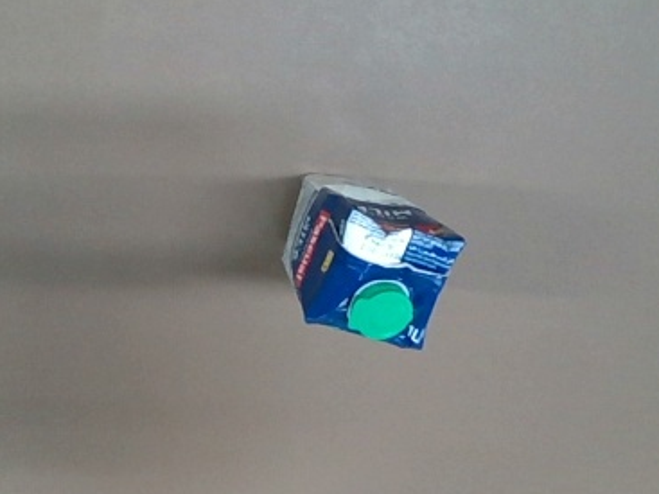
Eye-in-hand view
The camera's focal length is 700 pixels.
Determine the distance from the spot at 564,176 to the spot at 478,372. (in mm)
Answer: 177
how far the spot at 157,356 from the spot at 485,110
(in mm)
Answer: 330
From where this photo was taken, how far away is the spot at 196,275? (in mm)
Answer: 559
